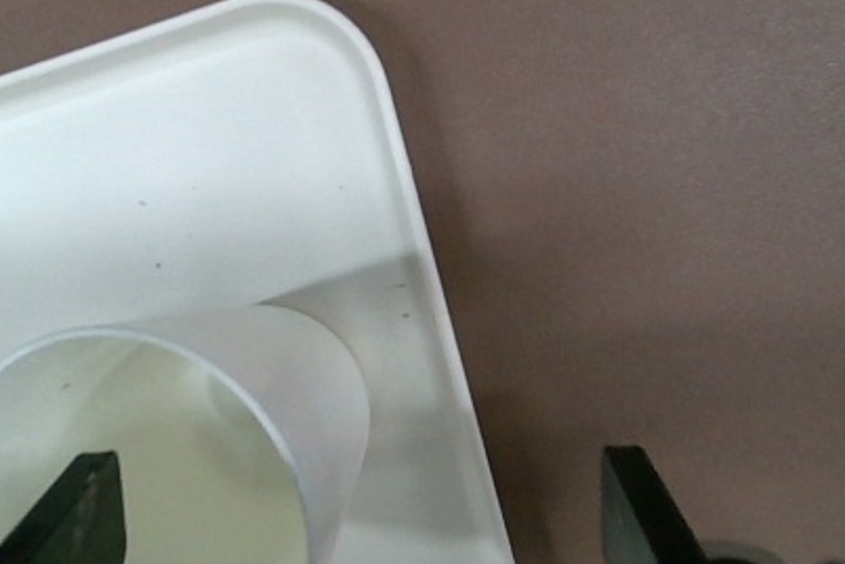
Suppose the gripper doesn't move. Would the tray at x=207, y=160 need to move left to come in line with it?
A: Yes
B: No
B: No
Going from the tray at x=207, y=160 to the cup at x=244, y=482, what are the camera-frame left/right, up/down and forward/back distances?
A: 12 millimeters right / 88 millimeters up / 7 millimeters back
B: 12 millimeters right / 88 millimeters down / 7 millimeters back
B: 12 millimeters right / 88 millimeters down / 7 millimeters back
